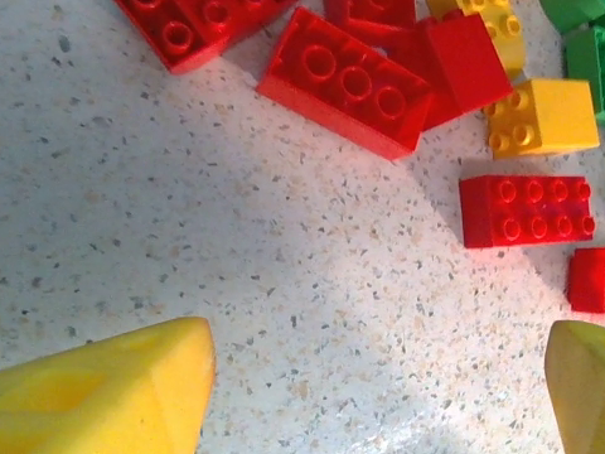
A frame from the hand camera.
**Were the long red lego at (451, 52) exchanged with an item placed at the very middle of the picture, in which direction, right or left, would the item be carried?**
Right

**If the long red lego at (451, 52) were pushed a little toward the left edge of the frame, would it get farther from the centre?**
No

